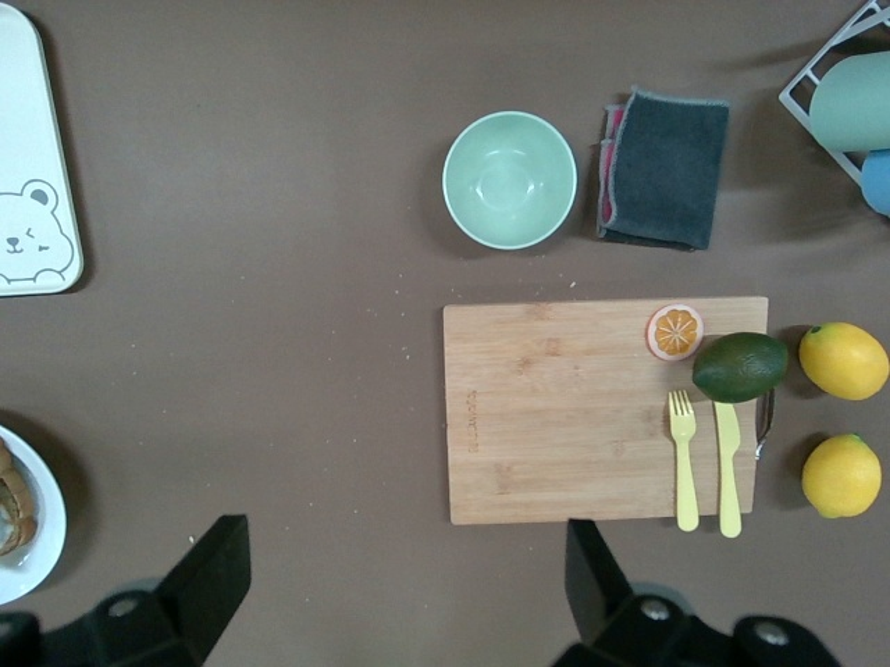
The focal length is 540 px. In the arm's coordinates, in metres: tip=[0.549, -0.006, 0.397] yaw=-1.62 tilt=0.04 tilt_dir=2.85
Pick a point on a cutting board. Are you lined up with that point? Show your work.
Cutting board: at (558, 388)
Going straight down, the gripper lands at: (437, 335)
Offset right in the image ~ 0.123 m
Offset up in the image ~ -0.055 m
Image right, in the arm's axes = (cos(yaw), sin(yaw)) = (cos(-1.62), sin(-1.62)) = (-0.049, -0.999)
Image up, in the arm's axes = (-sin(yaw), cos(yaw)) = (0.999, -0.049)
Move = offset right * image right + offset up * image up = 0.123 * (-0.049, -0.999) + (-0.055) * (0.999, -0.049) = (-0.061, -0.120) m
Goal = tip + move = (0.549, -0.006) + (-0.061, -0.120) = (0.488, -0.126) m
Length of the move = sqrt((-0.061)**2 + (-0.120)**2) = 0.135 m
Lined up (within 0.02 m)? 0.135 >= 0.02, so no
